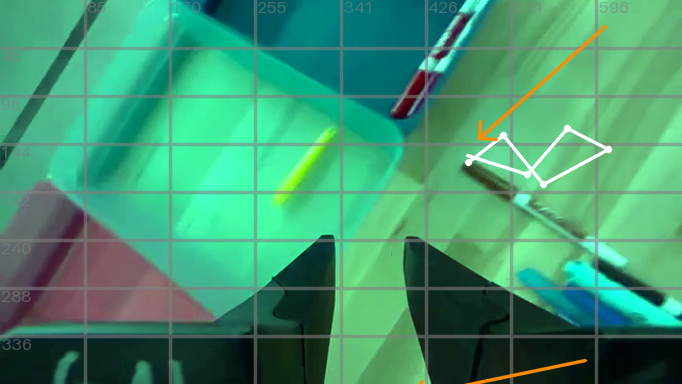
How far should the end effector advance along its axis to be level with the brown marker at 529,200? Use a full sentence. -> Only counting the approach direction, the brown marker at 529,200 is forward of the fingertip plane by 0.160 m.
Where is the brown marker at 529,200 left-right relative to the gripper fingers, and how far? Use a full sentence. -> I need to move sideways to line up with the brown marker at 529,200, and the move is 0.139 m to the right.
